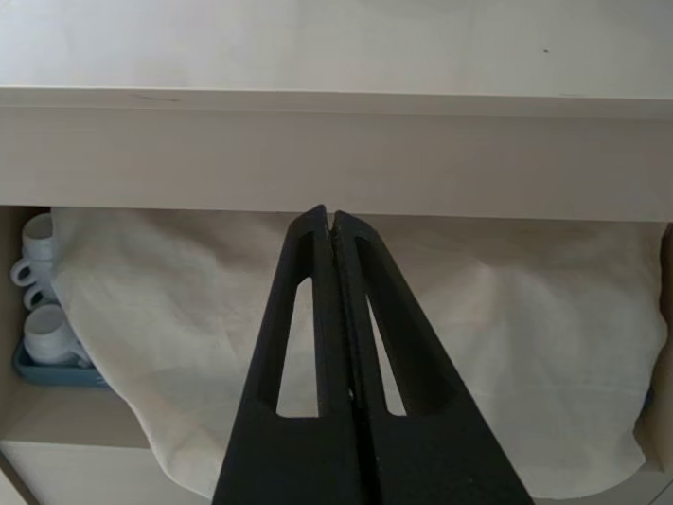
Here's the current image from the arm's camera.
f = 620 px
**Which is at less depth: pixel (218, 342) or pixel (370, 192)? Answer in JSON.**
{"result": "pixel (370, 192)"}

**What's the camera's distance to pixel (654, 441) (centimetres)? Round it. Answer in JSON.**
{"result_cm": 77}

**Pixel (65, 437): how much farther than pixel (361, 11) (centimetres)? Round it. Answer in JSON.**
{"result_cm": 27}

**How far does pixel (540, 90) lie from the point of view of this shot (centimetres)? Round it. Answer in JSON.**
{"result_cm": 39}

